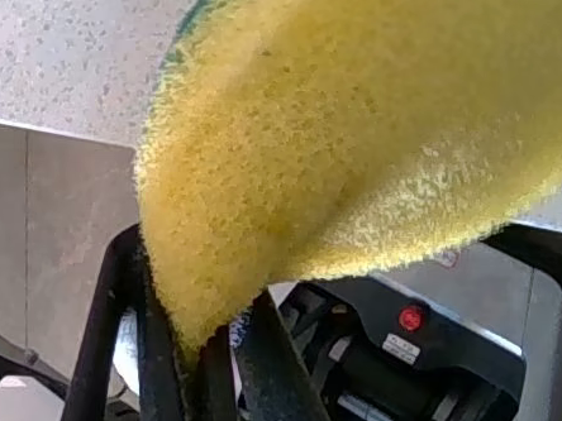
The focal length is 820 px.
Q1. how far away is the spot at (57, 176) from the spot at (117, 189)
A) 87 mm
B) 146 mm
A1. B

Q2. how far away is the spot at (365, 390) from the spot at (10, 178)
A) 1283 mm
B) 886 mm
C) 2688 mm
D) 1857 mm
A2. B

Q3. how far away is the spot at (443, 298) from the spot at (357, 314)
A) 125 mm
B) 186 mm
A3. A

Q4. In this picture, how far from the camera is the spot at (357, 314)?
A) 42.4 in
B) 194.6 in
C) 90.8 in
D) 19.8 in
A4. A

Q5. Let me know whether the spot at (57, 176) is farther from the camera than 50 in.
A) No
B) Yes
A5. B

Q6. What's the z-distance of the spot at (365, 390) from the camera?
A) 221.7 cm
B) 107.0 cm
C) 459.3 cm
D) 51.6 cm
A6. B

